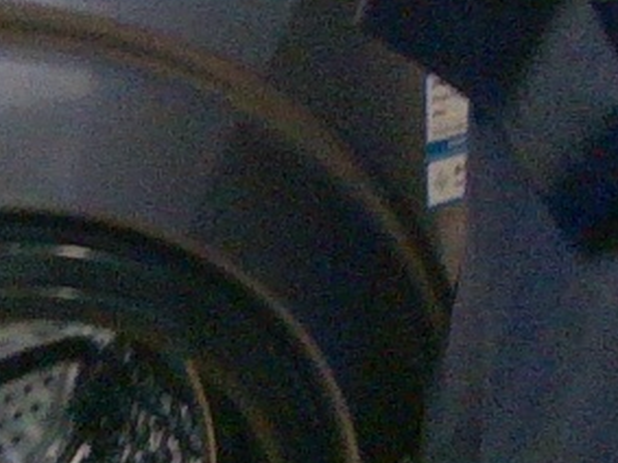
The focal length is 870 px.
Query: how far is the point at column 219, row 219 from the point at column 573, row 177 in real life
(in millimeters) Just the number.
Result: 157
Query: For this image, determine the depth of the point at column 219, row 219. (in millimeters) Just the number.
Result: 325
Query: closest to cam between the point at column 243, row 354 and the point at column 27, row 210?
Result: point at column 27, row 210
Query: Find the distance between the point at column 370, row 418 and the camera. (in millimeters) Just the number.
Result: 421
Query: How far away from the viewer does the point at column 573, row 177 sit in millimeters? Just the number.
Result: 198
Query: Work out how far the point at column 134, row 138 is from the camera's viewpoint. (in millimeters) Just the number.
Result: 292
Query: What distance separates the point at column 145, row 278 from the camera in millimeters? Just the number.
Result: 316
